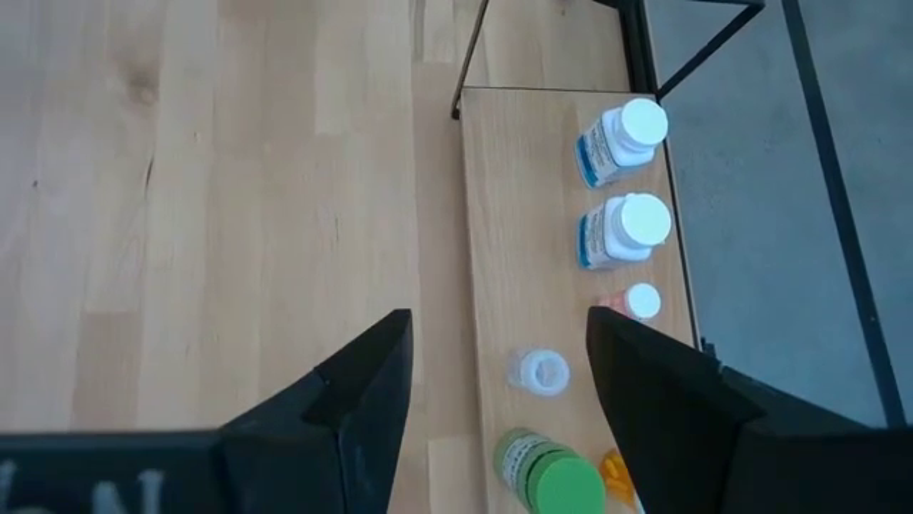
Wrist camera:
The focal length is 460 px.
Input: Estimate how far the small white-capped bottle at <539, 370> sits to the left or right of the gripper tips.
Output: 5.2 cm right
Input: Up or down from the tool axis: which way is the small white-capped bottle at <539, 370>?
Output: Down
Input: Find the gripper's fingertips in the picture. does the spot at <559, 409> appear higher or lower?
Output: Lower
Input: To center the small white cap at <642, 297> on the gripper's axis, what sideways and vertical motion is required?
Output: 13.3 cm right; 9.6 cm down
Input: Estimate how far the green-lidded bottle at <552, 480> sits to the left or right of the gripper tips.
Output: 5.0 cm right
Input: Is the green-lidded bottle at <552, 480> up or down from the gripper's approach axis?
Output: Down
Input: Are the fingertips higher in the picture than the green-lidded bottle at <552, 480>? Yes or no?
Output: Yes
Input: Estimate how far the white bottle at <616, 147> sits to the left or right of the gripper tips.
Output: 11.9 cm right
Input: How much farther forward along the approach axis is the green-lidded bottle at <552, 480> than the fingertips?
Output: About 11.7 cm
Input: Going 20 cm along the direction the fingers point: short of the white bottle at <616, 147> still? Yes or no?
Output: Yes
